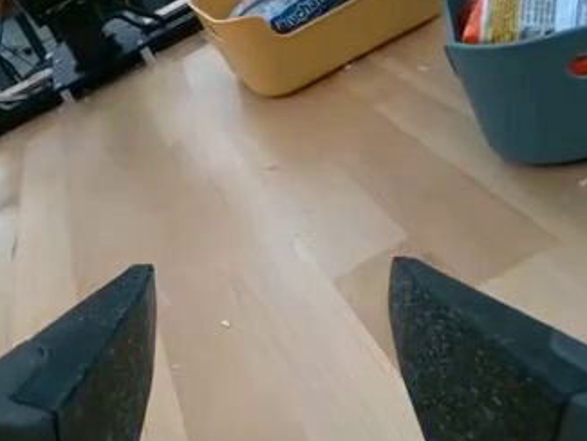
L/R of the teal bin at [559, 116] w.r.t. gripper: right
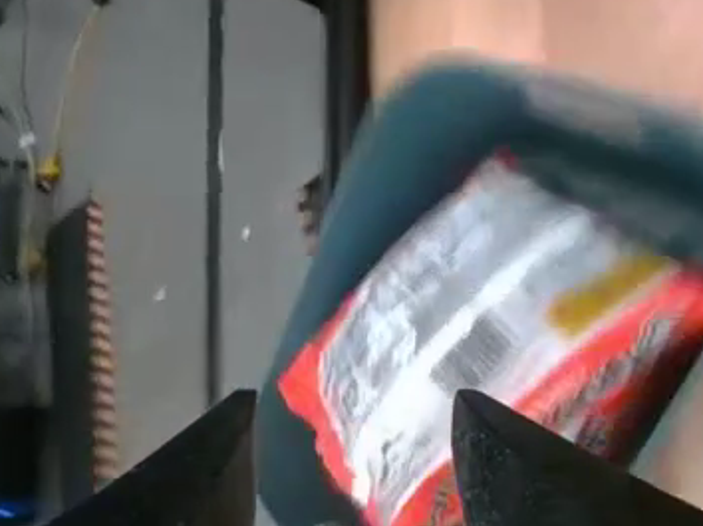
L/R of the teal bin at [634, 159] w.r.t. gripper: right
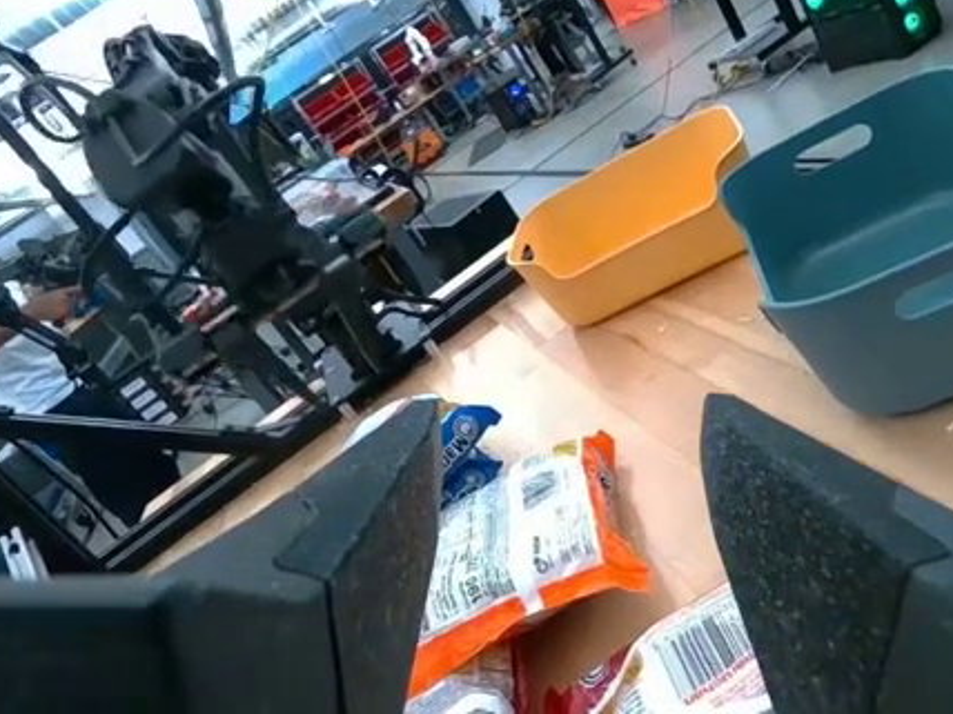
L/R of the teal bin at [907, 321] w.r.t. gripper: right
